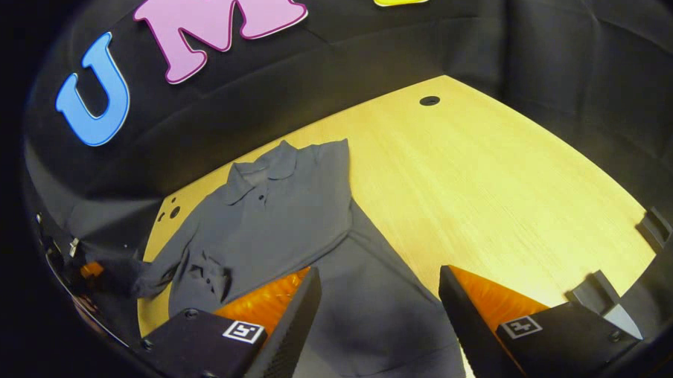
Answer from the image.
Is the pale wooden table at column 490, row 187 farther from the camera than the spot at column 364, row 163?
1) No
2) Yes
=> 1
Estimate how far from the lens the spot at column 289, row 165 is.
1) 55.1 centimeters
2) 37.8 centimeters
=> 1
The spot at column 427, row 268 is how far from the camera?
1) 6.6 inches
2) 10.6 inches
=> 2
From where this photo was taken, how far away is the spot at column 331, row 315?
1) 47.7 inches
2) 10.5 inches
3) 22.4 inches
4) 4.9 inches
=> 2
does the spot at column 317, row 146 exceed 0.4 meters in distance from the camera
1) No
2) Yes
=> 2
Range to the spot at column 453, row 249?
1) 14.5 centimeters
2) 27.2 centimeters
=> 2
